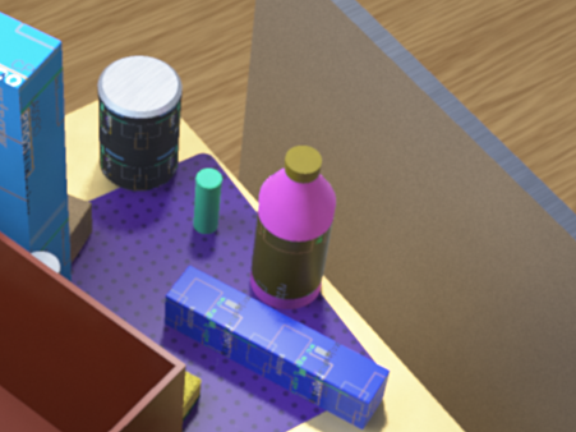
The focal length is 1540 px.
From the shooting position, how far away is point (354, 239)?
162.4 centimetres

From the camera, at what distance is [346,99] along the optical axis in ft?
4.947

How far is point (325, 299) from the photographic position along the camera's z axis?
1377 millimetres

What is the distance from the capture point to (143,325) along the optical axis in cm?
134.3

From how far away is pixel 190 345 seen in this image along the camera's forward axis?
133.5 centimetres

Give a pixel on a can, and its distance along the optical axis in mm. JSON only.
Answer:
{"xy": [139, 123], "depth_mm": 1356}

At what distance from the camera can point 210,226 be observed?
55.22 inches
